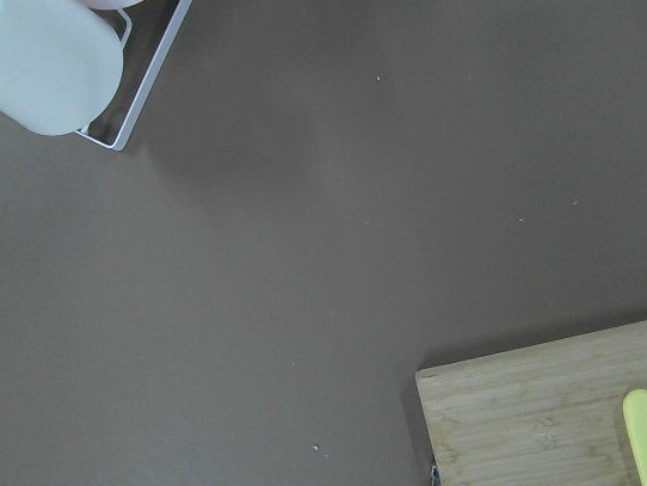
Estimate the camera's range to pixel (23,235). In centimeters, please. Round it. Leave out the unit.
41
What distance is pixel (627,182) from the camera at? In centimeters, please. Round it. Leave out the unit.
37
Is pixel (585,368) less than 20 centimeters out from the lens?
no
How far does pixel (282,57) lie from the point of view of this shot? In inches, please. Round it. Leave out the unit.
15
